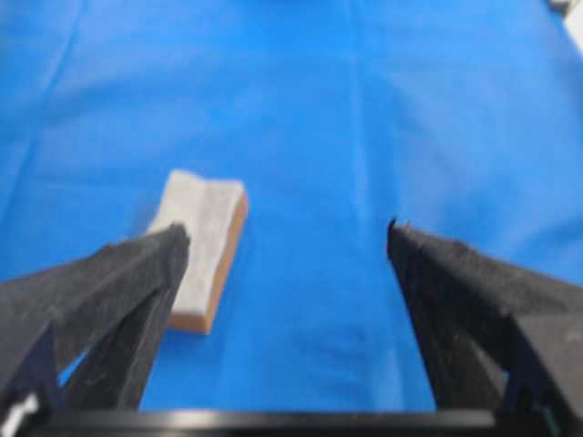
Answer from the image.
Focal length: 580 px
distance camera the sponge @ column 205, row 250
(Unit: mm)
370 millimetres

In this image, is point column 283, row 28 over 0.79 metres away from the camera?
nope

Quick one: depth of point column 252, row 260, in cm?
40.2 centimetres

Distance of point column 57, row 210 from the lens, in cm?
41.6 centimetres

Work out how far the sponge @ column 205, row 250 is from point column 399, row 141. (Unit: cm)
19.8 centimetres

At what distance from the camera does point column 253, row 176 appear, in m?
0.446 metres

